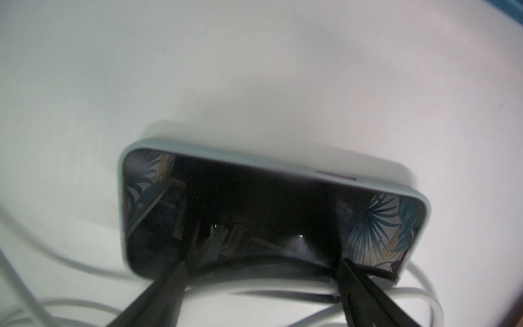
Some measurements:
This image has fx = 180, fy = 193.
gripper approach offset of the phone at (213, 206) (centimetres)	0.9
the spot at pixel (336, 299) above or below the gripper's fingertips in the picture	below
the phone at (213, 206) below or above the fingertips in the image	above
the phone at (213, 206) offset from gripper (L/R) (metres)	0.024 to the left
